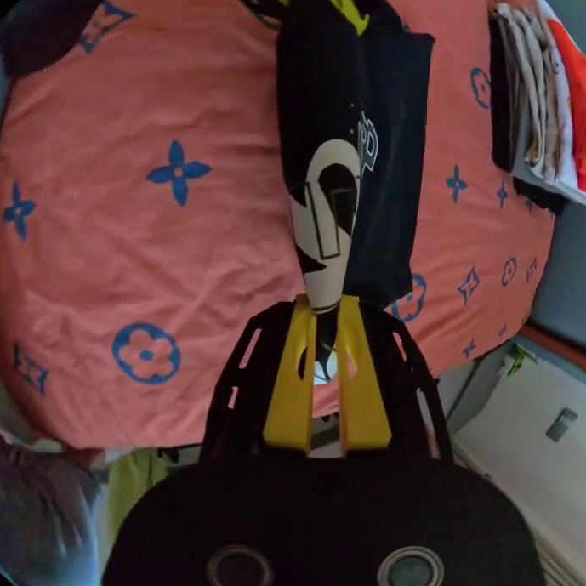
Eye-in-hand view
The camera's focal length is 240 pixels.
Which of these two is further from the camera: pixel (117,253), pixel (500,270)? My answer is pixel (500,270).
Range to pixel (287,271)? 11.3 in or so.
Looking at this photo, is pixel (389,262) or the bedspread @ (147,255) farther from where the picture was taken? Pixel (389,262) is the more distant one.
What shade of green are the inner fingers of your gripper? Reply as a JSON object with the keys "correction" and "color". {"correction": "The inner fingers aren't green", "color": "yellow"}
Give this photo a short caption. Gripper holding black-and-white clothing over a bed
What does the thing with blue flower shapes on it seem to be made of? Fabric, probably a bedsheet
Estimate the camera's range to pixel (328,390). Maybe 15.2 in.
